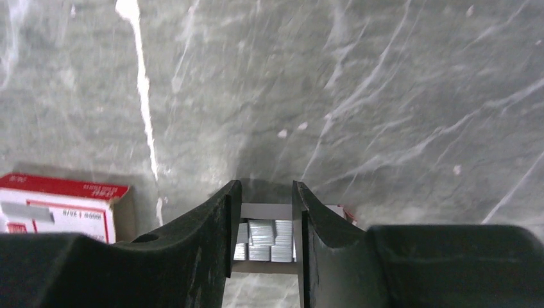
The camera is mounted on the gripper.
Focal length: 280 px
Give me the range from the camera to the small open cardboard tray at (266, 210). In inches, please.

About 6.0 inches.

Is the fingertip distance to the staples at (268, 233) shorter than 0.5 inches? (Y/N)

N.

